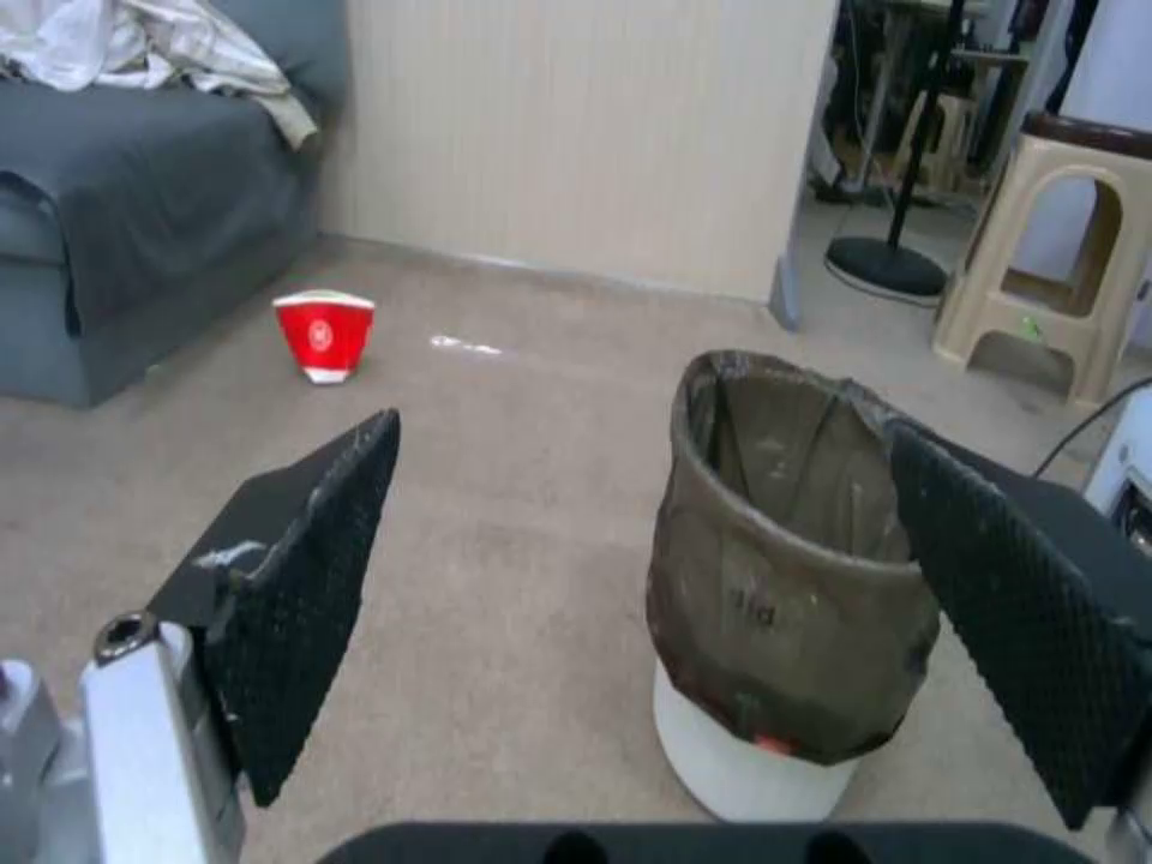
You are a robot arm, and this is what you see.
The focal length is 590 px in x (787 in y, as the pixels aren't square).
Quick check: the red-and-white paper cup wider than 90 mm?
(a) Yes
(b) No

a

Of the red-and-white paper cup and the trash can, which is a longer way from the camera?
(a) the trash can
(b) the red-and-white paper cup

b

